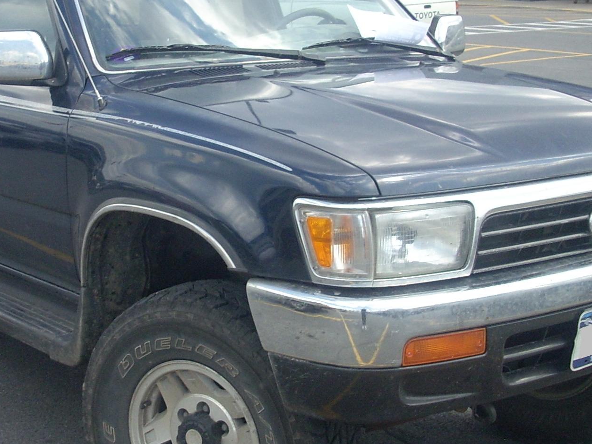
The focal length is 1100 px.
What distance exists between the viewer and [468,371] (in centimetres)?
287

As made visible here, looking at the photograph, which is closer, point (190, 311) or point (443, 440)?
point (190, 311)

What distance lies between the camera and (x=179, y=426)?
3292mm

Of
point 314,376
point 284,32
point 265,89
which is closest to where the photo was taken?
point 314,376

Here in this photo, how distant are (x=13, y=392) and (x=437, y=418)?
1848mm

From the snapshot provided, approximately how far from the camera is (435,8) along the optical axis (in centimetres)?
1690

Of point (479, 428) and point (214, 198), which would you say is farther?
point (479, 428)

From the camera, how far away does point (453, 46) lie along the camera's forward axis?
4.99 m

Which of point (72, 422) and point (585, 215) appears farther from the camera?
point (72, 422)

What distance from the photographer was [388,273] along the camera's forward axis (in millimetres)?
2820

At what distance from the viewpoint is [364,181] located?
9.22 feet

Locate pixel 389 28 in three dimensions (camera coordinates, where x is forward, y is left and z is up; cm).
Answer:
(459, -38, 80)

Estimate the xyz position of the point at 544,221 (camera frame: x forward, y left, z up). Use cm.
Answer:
(304, -68, 0)

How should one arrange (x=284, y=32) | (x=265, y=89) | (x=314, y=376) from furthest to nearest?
(x=284, y=32) → (x=265, y=89) → (x=314, y=376)

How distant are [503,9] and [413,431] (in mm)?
29460

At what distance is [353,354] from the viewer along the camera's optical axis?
2764 millimetres

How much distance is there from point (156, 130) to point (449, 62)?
153 cm

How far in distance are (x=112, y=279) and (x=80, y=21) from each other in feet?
2.96

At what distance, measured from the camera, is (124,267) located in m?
3.65

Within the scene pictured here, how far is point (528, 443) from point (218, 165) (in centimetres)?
192

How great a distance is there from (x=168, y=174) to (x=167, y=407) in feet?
2.37

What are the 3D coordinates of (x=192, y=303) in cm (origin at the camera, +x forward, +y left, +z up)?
(313, 30, -23)

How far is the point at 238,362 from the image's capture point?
9.85 ft
